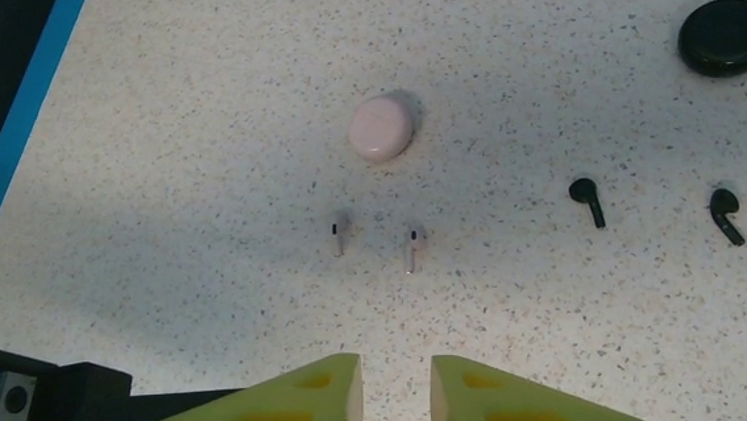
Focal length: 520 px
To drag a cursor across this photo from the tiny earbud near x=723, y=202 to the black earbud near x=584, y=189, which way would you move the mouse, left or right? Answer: left
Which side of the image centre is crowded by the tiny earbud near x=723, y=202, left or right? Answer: right
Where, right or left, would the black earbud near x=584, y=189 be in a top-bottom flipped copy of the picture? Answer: right
